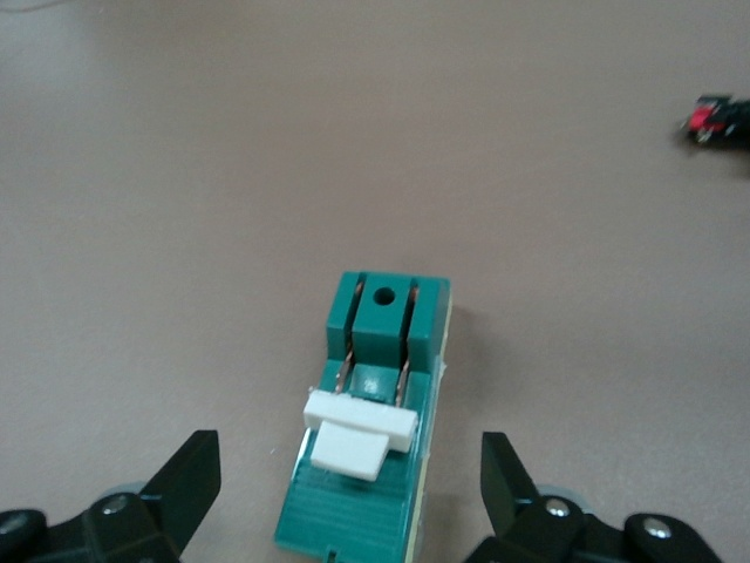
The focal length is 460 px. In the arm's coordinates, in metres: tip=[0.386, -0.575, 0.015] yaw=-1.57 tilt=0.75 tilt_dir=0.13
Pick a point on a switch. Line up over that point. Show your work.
Switch: pixel (349, 470)
Going straight down, the gripper lands at: (350, 458)
Error right in the image ≈ 0.003 m
Error up in the image ≈ -0.009 m
Image right, in the arm's axes = (cos(yaw), sin(yaw)) = (cos(-1.57), sin(-1.57)) = (0.001, -1.000)
Image up, in the arm's axes = (-sin(yaw), cos(yaw)) = (1.000, 0.001)
Move = error right * image right + error up * image up = 0.003 * (0.001, -1.000) + (-0.009) * (1.000, 0.001) = (-0.009, -0.003) m
New position = tip + move = (0.386, -0.575) + (-0.009, -0.003) = (0.377, -0.578) m
Distance to move = sqrt((-0.009)^2 + (-0.003)^2) = 0.009 m
Lined up before the move (within 0.02 m)? 0.009 < 0.02, so yes
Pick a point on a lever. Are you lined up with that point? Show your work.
Lever: pixel (358, 429)
Going straight down, the gripper lands at: (350, 458)
Error right in the image ≈ 0.005 m
Error up in the image ≈ 0.004 m
Image right, in the arm's axes = (cos(yaw), sin(yaw)) = (cos(-1.57), sin(-1.57)) = (0.001, -1.000)
Image up, in the arm's axes = (-sin(yaw), cos(yaw)) = (1.000, 0.001)
Move = error right * image right + error up * image up = 0.005 * (0.001, -1.000) + 0.004 * (1.000, 0.001) = (0.004, -0.005) m
New position = tip + move = (0.386, -0.575) + (0.004, -0.005) = (0.390, -0.580) m
Distance to move = sqrt(0.004^2 + (-0.005)^2) = 0.006 m
Lined up (within 0.02 m)? 0.006 < 0.02, so yes
